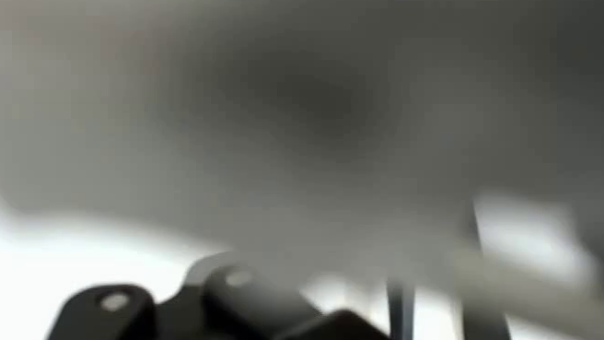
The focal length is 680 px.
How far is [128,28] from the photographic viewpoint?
0.198 metres

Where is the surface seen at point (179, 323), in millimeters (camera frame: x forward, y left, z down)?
(115, 20, 25)

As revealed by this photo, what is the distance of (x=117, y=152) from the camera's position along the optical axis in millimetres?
210

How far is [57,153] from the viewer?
0.708ft

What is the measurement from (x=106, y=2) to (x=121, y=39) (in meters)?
0.011

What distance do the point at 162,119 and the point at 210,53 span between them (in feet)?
0.083

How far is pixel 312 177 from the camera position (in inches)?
7.59

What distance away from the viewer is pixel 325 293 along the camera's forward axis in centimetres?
20.8

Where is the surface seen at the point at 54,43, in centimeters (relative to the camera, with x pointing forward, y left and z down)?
(20.6, 7.3, -3.8)

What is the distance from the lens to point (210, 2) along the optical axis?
190 mm

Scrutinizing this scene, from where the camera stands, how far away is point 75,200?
22.0 cm

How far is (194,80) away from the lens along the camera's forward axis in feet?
0.641

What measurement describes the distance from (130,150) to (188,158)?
19 millimetres

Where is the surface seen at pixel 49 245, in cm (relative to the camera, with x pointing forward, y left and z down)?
(22.6, 8.1, 2.4)

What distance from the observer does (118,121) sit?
0.206 meters
